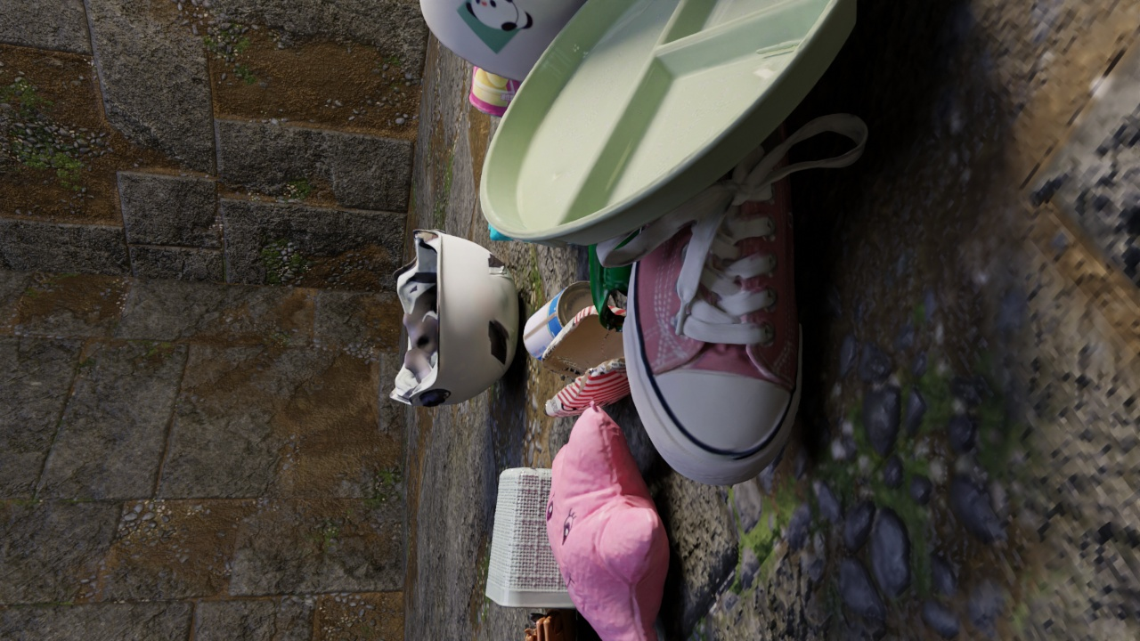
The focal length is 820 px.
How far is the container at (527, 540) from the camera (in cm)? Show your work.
Edges: (529, 468), (529, 607)
Physical size ≈ 12.1 cm
Size in the image = 607 - 468 = 139 px
Depth = focal length · physical size / size in the image = 820 · 12.1 / 139 = 71.4 cm
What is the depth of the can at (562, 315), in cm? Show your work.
Edges: (525, 346), (590, 287)
Physical size ≈ 8.0 cm
Size in the image = √((590 - 525)² + (346 - 287)²) = 88 px
Depth = focal length · physical size / size in the image = 820 · 8.0 / 88 = 74.5 cm
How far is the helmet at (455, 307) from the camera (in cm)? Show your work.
Edges: (435, 229), (435, 406)
Physical size ≈ 22.9 cm
Size in the image = 406 - 229 = 177 px
Depth = focal length · physical size / size in the image = 820 · 22.9 / 177 = 106.1 cm
